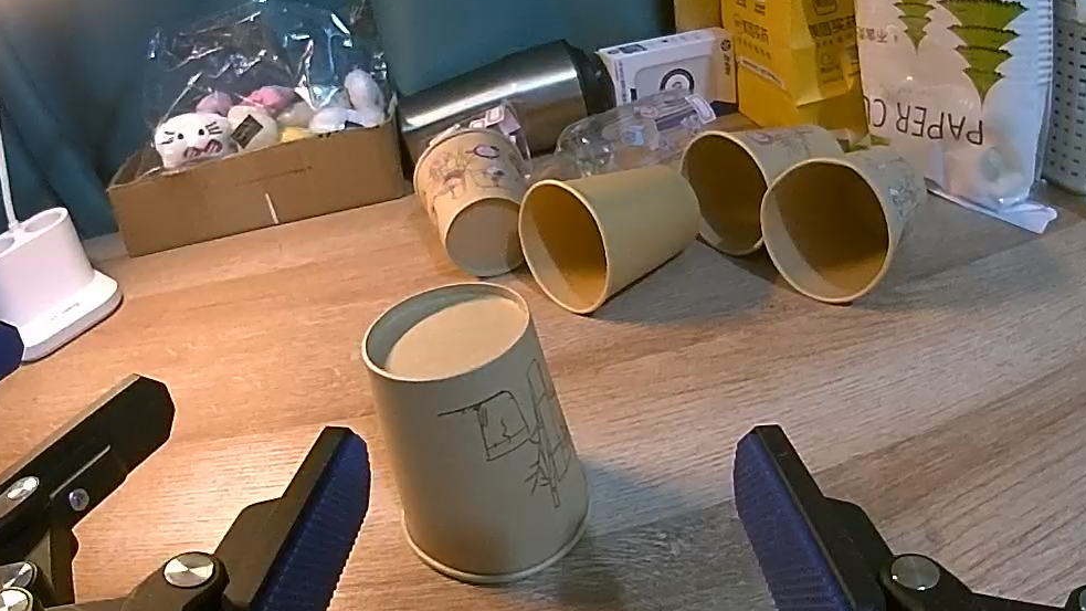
Question: Depth of the lit desk lamp located at (46, 294) from the viewer? A rough figure will do.
Answer: 418 millimeters

Question: Depth of the cardboard box located at (259, 186) from the viewer? A rough figure will do.
Answer: 522 millimeters

Question: Depth of the tan paper cup located at (474, 434) from the viewer? A rough figure will do.
Answer: 196 millimeters

Question: So how long's the tan paper cup located at (474, 434)? A rough figure will do.
Answer: 105 millimeters

Question: Determine the physical width of the tan paper cup located at (474, 434). A rough figure will do.
Answer: 57 millimeters

